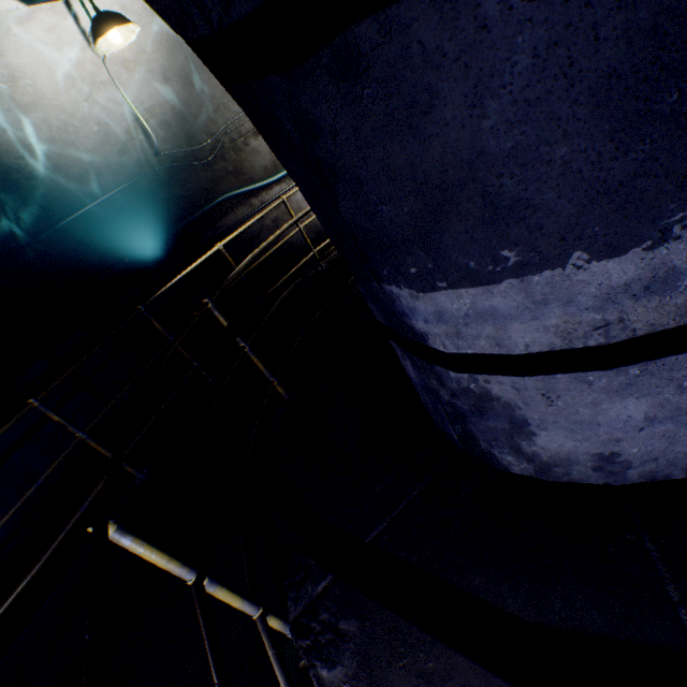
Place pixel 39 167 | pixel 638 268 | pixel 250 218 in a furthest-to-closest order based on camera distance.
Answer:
pixel 250 218 > pixel 39 167 > pixel 638 268

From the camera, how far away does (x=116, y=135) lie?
15.2ft

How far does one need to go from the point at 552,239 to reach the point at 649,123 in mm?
297

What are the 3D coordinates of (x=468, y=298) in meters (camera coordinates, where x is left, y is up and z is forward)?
(-0.44, 0.16, 1.21)

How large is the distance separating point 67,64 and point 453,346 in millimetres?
5187

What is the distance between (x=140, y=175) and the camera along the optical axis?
5.09 metres

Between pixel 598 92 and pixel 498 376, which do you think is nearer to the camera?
pixel 598 92

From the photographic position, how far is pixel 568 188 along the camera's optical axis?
86 centimetres

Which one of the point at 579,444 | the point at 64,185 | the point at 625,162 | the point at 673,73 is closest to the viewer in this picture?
the point at 673,73

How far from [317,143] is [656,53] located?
803mm

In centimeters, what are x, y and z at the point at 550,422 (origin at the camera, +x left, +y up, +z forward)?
(-89, -34, 149)

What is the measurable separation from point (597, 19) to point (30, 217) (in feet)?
18.5

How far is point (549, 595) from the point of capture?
146 cm

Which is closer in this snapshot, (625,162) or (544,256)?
(625,162)

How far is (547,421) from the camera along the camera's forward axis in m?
1.49

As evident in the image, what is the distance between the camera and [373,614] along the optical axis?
1709 mm

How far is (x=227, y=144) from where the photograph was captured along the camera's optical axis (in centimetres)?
588

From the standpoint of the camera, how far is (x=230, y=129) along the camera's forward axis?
573cm

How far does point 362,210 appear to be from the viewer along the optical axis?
1174mm

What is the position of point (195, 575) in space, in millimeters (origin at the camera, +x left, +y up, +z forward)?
(624, -983, 1453)

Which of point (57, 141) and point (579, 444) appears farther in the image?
point (57, 141)

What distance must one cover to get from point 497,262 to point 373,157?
1.60ft

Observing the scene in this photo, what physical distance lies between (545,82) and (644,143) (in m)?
0.27
